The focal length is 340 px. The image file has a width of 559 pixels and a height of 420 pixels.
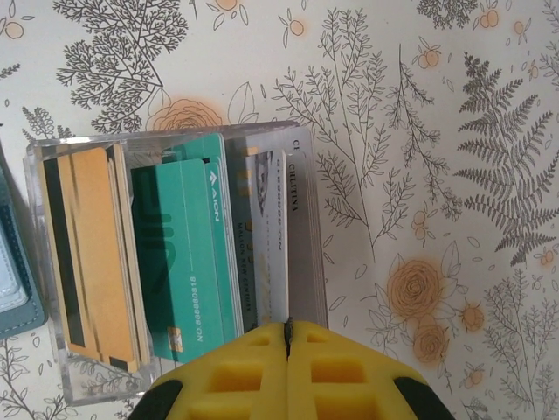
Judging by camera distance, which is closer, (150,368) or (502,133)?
(150,368)

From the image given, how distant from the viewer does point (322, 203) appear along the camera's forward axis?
206 millimetres

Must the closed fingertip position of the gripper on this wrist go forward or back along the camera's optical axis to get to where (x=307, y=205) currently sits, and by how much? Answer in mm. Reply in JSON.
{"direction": "forward", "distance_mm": 36}

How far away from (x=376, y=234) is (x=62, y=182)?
0.567 feet

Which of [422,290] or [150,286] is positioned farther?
[422,290]

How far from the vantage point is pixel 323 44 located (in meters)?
0.20

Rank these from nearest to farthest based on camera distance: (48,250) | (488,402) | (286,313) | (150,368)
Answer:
(286,313) < (150,368) < (48,250) < (488,402)

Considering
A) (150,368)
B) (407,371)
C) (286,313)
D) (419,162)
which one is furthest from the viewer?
(419,162)

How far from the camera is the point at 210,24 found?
0.18m

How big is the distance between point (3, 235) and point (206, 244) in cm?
9.6

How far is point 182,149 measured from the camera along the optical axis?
0.14 metres

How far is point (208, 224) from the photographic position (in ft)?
0.42

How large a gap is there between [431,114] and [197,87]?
0.15 m

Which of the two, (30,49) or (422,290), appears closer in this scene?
(30,49)

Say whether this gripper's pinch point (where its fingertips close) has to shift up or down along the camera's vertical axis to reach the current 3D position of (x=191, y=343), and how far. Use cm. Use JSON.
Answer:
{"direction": "down", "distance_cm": 2.0}

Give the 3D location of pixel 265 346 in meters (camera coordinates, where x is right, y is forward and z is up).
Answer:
(-0.004, 0.076, -0.031)

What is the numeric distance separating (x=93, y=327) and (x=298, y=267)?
93 mm

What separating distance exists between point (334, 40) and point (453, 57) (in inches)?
3.47

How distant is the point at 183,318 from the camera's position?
0.14 m

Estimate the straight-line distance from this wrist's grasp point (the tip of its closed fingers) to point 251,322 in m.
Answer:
0.04

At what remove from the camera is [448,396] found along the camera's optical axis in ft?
0.79

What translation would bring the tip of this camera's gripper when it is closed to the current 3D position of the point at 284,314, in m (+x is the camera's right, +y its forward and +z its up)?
(-0.001, -0.001, 0.007)

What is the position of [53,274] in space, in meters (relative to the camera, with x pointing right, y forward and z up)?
(-0.106, 0.157, -0.030)

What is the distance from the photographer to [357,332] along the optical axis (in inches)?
8.56

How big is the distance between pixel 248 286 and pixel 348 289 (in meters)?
0.10

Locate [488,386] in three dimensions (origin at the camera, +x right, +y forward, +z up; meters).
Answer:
(0.154, 0.252, -0.132)

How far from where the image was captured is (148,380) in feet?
0.44
